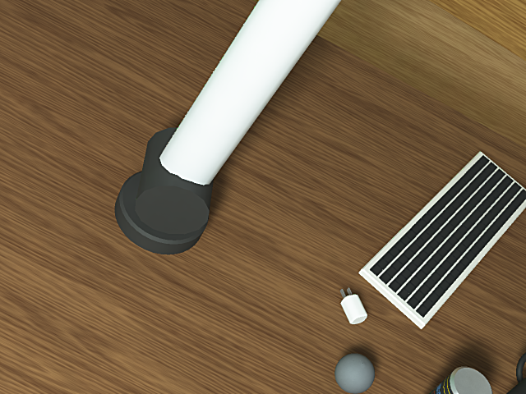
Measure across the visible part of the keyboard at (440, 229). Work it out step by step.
True size ≈ 12.8 cm
Edges: (420, 211), (477, 263)
Size in the image = √((477 - 420)² + (263 - 211)²) = 77 px
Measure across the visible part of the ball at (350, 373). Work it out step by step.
True size ≈ 5.5 cm
Edges: (334, 373), (374, 373)
Size in the image = 374 - 334 = 40 px
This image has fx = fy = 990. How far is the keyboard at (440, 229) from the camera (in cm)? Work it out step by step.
Depth = focal length · true size / size in the image = 990 · 12.8 / 77 = 164.6 cm
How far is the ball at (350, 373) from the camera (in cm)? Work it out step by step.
Depth = focal length · true size / size in the image = 990 · 5.5 / 40 = 136.1 cm
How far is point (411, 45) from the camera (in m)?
3.291
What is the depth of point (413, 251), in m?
1.609
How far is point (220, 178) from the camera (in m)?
1.573
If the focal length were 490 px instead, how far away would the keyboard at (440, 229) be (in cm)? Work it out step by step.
Depth = focal length · true size / size in the image = 490 · 12.8 / 77 = 81.5 cm
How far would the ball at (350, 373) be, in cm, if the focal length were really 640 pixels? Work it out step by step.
Depth = focal length · true size / size in the image = 640 · 5.5 / 40 = 88.0 cm
